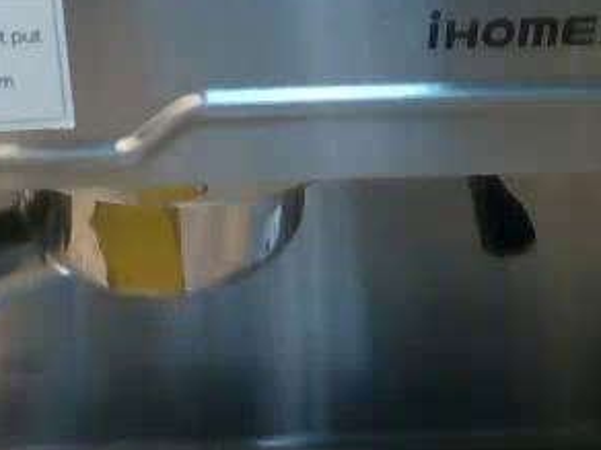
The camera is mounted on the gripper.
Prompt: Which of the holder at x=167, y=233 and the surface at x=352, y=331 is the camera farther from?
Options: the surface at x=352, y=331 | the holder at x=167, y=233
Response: the surface at x=352, y=331

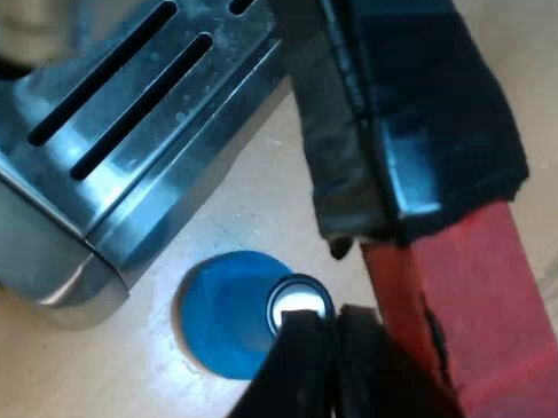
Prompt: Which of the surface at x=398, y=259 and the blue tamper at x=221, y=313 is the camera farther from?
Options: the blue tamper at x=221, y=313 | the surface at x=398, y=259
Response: the blue tamper at x=221, y=313

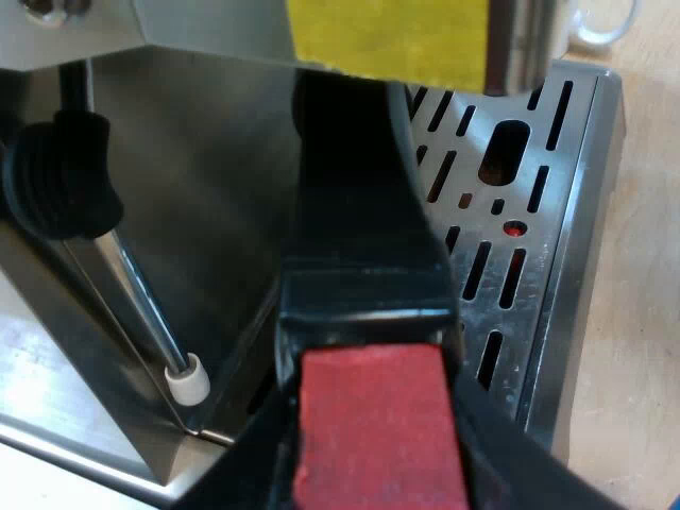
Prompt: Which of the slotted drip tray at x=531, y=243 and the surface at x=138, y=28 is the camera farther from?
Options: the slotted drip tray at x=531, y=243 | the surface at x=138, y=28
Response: the slotted drip tray at x=531, y=243

